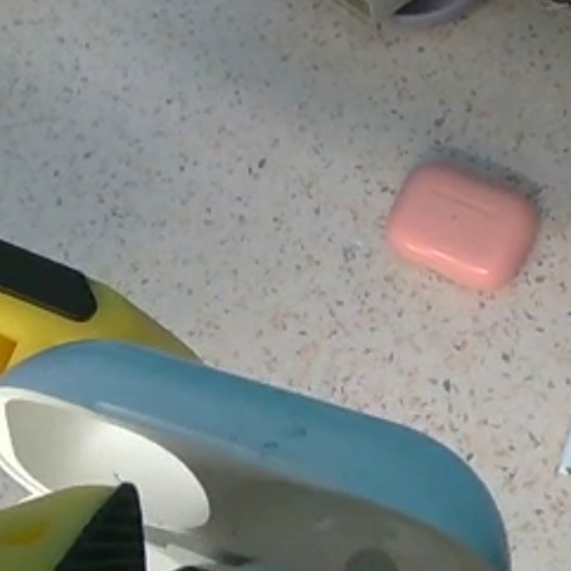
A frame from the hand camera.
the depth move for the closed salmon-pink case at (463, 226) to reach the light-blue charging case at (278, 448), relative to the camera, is closer
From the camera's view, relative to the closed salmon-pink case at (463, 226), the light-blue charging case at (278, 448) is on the left.
